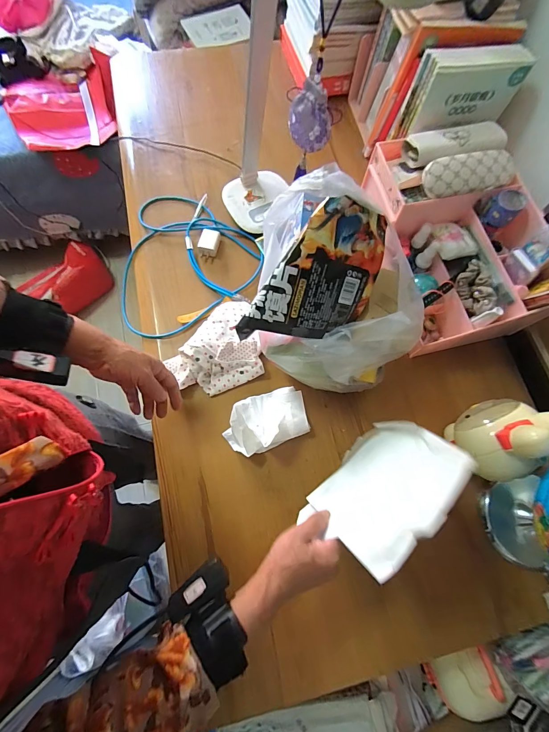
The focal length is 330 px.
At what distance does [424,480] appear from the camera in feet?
1.200

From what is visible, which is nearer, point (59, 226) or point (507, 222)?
point (507, 222)

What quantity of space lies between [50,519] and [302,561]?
0.267m

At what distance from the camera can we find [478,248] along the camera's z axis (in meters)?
0.573

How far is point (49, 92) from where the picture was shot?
107.5cm

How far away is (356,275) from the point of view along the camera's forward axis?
451 millimetres

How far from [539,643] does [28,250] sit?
6.234 feet

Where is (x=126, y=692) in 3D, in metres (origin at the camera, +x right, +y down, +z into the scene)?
(-0.133, 0.295, 0.297)

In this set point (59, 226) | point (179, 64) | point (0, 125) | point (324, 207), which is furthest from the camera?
point (59, 226)

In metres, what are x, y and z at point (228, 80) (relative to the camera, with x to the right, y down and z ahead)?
(-0.118, -0.729, 0.842)

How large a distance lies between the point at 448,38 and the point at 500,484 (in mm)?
753

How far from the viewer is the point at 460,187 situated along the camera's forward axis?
54.3cm

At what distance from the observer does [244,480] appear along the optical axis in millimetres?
553

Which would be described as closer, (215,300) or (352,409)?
(352,409)

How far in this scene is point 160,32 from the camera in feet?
3.739

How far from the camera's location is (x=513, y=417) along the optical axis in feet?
1.530

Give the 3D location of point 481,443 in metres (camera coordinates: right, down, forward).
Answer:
(0.297, 0.111, 0.473)

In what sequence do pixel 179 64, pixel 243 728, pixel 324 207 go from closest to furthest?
pixel 324 207 < pixel 243 728 < pixel 179 64

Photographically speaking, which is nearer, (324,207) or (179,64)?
(324,207)

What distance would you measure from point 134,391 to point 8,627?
0.329m

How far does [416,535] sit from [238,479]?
0.297m

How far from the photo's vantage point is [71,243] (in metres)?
1.376

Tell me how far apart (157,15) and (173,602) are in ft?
5.323
